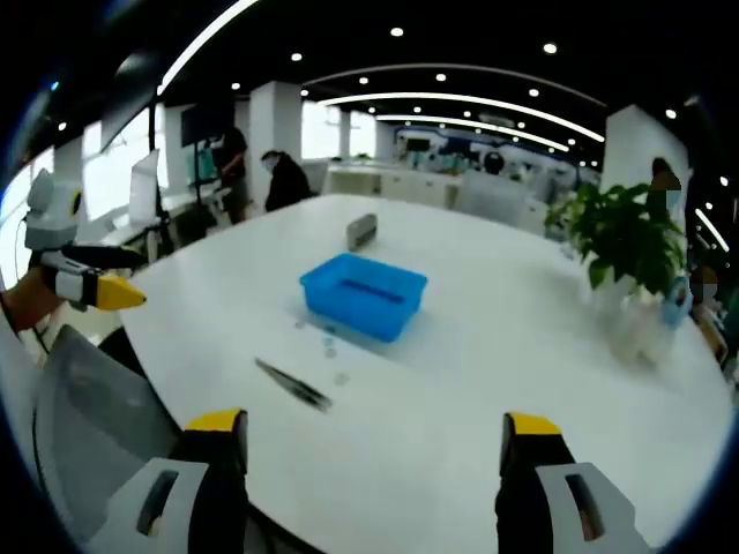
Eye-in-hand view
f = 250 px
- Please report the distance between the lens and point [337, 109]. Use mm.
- 4428 millimetres.
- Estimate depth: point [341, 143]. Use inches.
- 196.2 inches.
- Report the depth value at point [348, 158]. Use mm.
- 5029 millimetres.
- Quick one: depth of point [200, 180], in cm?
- 129.8 centimetres.
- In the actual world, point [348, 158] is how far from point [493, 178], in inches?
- 181.8 inches.
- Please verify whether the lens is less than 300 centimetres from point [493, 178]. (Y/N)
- Y.
